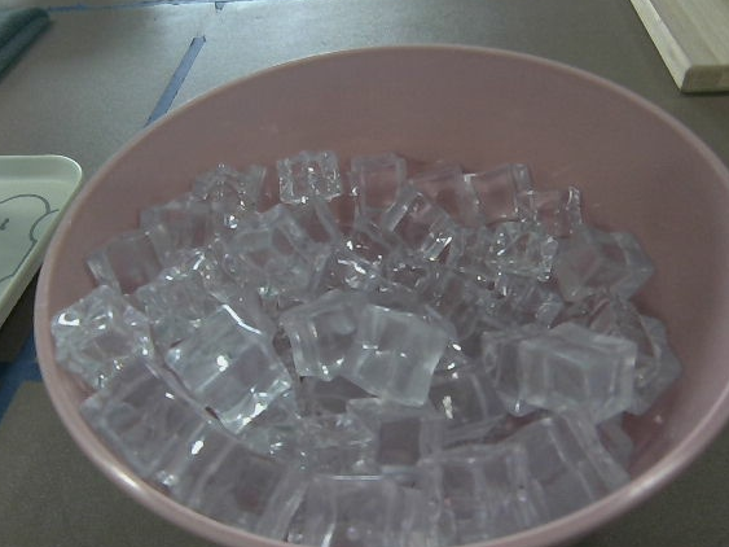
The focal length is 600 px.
(1) Tell me: the spot at pixel 619,288 or the spot at pixel 591,484, which is nearer the camera? Reply in plain English.
Solution: Should be the spot at pixel 591,484.
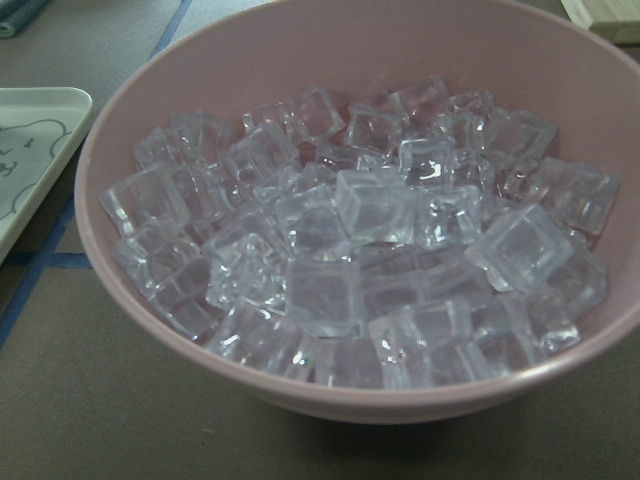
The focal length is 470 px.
(2) Tell me: the spot at pixel 566,419 or the spot at pixel 22,116, which is nearer the camera? Reply in plain English.
Solution: Should be the spot at pixel 566,419.
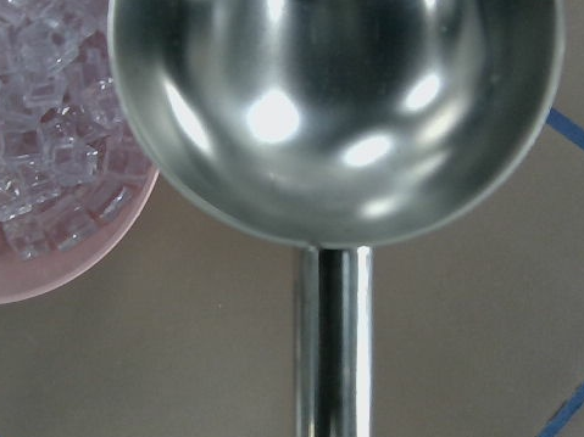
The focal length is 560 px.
(3) Tell me: the spot at pixel 432,155 or the spot at pixel 233,393, which is nearer the camera? Reply in plain English.
Solution: Should be the spot at pixel 432,155.
